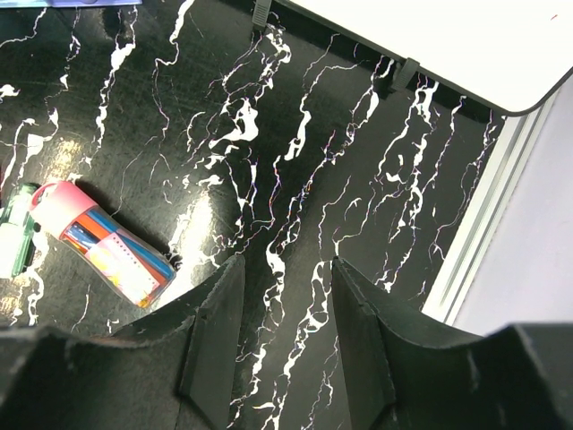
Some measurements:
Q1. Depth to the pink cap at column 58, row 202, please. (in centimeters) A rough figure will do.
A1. Approximately 29 centimeters.

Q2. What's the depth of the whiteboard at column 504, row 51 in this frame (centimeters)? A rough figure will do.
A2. That's 32 centimeters.

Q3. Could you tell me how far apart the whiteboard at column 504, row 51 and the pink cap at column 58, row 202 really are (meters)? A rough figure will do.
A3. The distance is about 0.41 meters.

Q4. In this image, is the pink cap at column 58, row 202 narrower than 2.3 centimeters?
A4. no

